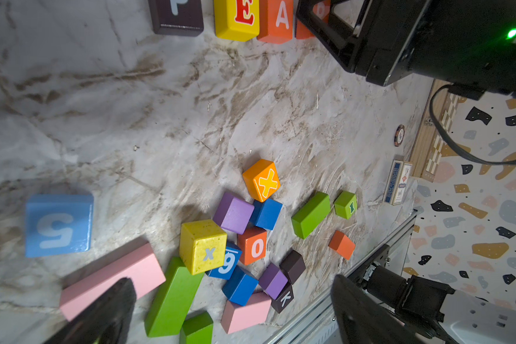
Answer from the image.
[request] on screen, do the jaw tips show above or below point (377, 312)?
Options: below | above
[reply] above
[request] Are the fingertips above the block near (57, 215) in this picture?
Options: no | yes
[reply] no
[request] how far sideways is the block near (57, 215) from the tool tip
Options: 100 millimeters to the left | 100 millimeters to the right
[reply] 100 millimeters to the left
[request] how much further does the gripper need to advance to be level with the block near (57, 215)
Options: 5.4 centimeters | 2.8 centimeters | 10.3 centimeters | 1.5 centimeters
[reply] 2.8 centimeters
